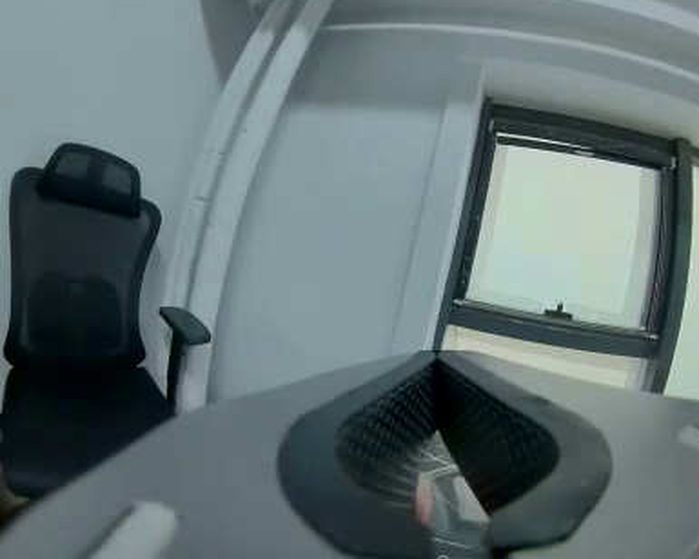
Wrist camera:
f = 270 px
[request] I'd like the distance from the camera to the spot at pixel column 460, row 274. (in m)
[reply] 0.985
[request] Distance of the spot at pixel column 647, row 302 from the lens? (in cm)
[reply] 69.9
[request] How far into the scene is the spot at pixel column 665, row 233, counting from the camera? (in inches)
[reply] 23.7
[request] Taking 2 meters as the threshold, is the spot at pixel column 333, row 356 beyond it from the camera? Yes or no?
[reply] no
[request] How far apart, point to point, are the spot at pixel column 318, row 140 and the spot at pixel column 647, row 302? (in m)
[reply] 1.474
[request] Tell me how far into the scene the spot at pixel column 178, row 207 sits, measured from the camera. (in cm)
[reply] 116.0
